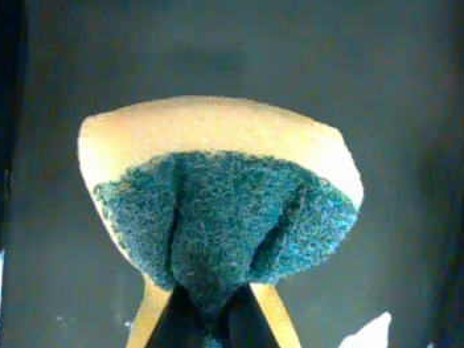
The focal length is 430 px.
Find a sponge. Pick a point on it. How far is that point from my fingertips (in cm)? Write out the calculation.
Where the fingertips would meet: pixel (212, 296), depth ≈ 9.5 cm
Sponge: pixel (222, 176), depth ≈ 7.9 cm
Forward = object depth - fingertip depth = 7.9 - 9.5 = -1.6 cm
Right of the fingertips ≈ 0.2 cm
Down from the fingertips ≈ -2.8 cm
Distance = sqrt(forward^2 + right^2 + down^2) = sqrt((-1.6)^2 + 0.2^2 + (-2.8)^2) = 3.2 cm
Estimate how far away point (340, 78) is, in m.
0.16
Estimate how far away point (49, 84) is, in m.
0.16
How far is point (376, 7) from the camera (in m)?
0.16
